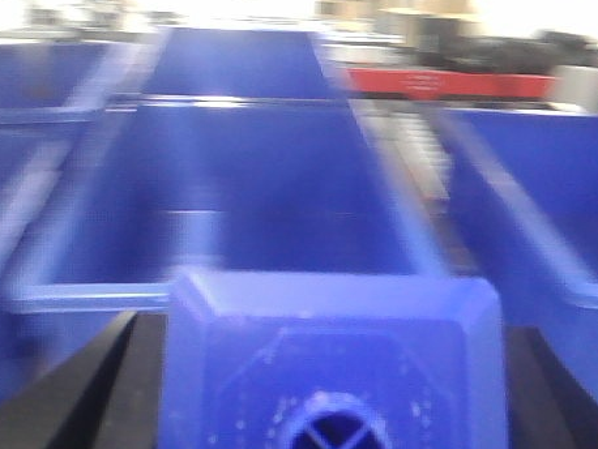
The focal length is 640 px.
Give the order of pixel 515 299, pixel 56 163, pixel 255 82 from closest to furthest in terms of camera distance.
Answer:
pixel 515 299 → pixel 56 163 → pixel 255 82

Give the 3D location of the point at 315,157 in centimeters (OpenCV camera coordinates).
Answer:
(2.4, -9.8, 94.0)

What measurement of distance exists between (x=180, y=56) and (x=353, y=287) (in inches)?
49.31

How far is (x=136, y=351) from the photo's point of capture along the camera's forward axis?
0.10m

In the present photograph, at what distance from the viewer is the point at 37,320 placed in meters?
0.53

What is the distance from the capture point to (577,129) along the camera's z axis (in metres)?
0.98

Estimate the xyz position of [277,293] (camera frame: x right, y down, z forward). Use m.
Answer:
(-0.003, 0.009, 0.088)

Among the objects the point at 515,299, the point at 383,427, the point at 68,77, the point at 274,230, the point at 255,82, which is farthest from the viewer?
the point at 255,82

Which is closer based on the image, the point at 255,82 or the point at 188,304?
the point at 188,304

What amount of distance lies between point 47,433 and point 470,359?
52 millimetres

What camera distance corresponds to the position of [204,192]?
3.145 feet

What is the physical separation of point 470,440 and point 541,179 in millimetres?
1000

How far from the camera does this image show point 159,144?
935mm

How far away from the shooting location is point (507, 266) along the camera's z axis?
27.15 inches

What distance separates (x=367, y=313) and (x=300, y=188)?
0.87 meters

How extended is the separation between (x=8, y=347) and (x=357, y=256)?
0.45 metres

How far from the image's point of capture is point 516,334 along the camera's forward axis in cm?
10.8

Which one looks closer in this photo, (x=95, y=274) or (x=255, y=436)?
(x=255, y=436)

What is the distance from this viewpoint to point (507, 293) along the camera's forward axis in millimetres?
694

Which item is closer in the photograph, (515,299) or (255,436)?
(255,436)

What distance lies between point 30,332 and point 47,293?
0.05 metres

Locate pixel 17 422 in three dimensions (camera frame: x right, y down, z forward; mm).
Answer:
(-34, 24, 80)

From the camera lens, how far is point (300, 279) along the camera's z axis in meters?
0.09
